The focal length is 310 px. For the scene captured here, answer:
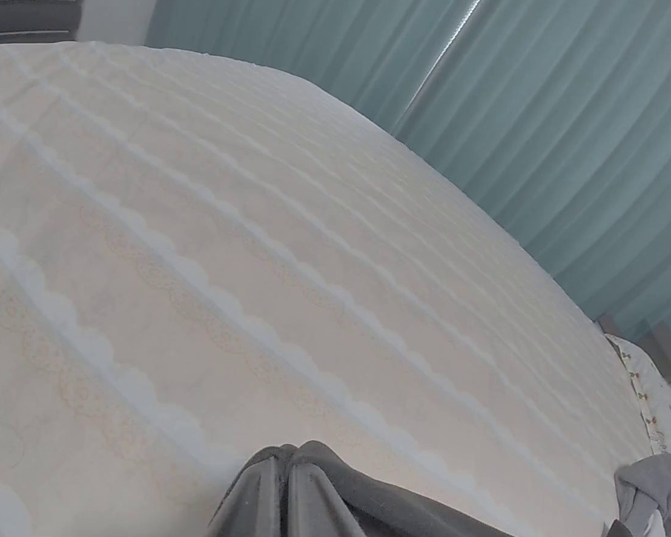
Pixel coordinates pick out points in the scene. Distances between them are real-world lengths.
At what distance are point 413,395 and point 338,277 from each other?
112 mm

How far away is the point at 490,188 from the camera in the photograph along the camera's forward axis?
1302mm

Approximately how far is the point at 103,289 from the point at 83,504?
108 millimetres

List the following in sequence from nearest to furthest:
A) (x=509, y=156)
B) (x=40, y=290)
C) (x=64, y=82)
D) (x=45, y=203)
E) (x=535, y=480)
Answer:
(x=40, y=290) < (x=45, y=203) < (x=535, y=480) < (x=64, y=82) < (x=509, y=156)

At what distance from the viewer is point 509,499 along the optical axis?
0.632 ft

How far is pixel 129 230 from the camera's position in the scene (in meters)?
0.18

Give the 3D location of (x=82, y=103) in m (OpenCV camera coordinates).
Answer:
(-0.260, -0.188, 0.251)

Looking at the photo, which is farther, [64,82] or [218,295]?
[64,82]

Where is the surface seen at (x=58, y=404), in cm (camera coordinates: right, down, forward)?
(-11.4, 5.5, 9.1)

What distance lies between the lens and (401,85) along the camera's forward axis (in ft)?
4.15

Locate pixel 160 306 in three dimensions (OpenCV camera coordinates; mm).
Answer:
(-95, 20, 153)

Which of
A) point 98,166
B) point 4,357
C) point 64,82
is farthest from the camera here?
point 64,82

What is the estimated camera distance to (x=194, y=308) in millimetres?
165

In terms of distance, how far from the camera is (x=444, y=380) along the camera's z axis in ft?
0.81

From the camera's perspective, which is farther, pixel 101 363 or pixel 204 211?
pixel 204 211

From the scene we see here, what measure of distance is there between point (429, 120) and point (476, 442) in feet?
4.41

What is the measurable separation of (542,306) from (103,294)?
76.5cm

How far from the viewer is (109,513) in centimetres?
7.6

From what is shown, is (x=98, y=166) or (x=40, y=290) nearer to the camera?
(x=40, y=290)

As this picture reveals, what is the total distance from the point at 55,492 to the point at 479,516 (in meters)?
0.24

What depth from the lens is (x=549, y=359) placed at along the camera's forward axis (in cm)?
44.6

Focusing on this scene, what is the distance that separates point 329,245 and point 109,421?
0.23 meters

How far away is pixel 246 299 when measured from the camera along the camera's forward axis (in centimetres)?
19.2
